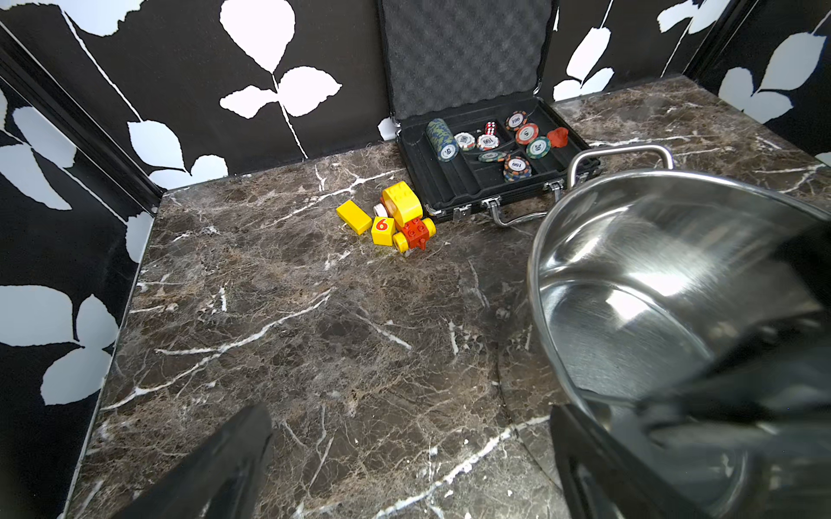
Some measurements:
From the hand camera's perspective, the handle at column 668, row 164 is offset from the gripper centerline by 32 millimetres up.
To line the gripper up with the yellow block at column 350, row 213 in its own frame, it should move 91 millimetres to the left and 70 millimetres down.
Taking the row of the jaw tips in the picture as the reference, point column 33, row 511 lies below it.
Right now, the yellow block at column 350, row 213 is 393 millimetres from the gripper tips.
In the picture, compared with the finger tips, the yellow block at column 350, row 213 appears higher.
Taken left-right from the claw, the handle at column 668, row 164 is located 246 millimetres to the right.
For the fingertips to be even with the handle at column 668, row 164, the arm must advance 218 millimetres.
